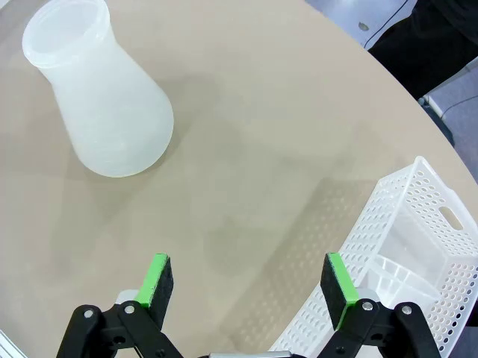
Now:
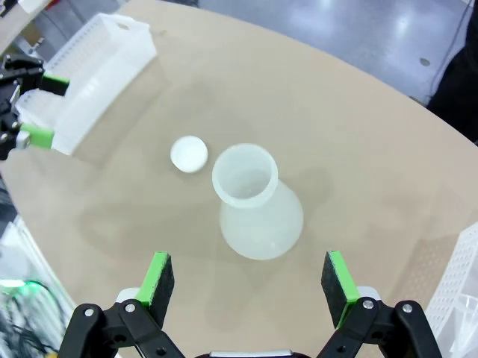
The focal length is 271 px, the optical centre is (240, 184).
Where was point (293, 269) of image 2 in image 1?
[156, 194]
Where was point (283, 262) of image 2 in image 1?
[145, 185]
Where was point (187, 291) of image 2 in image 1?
[35, 217]
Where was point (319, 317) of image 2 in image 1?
[187, 260]
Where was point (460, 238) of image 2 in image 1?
[379, 185]
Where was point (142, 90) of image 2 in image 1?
out of view
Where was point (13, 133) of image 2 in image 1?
out of view
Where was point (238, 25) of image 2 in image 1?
out of view
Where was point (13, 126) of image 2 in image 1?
out of view
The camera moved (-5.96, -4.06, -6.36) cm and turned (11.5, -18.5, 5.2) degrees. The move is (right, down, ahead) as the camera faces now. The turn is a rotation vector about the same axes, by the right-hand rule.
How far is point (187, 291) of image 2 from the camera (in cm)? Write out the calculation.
Same point in image 1: (35, 217)
Lens distortion: too large to triangulate
Depth ≈ 34.0 cm
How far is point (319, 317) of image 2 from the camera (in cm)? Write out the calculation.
Same point in image 1: (187, 260)
Lens distortion: too large to triangulate
Depth ≈ 30.0 cm
